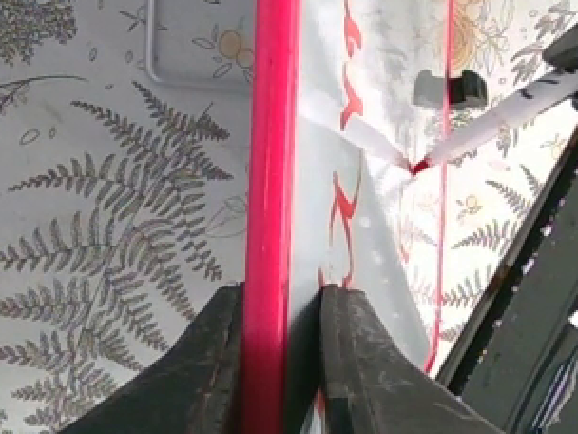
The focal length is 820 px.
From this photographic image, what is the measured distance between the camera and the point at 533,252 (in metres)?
0.469

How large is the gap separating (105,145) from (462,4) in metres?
0.215

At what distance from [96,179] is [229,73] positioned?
78mm

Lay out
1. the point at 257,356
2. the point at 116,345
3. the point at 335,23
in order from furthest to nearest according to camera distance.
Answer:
the point at 116,345
the point at 335,23
the point at 257,356

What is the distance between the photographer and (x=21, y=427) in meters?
0.326

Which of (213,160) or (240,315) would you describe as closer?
(240,315)

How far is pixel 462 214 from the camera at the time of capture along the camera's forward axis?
1.452 feet

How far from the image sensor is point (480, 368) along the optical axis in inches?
17.69

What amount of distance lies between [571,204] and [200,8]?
25.4 cm

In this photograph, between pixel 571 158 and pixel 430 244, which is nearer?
pixel 430 244

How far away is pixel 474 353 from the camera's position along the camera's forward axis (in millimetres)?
448

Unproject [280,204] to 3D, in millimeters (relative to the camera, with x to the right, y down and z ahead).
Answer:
(-1, -2, 116)

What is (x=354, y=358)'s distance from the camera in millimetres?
103

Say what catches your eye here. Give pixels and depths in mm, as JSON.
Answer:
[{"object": "marker", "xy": [504, 115], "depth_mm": 259}]

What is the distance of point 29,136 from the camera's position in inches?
12.81

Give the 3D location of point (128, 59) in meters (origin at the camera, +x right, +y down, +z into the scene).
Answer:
(-0.067, -0.066, 0.345)

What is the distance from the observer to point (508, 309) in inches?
18.09

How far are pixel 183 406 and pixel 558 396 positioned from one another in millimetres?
432
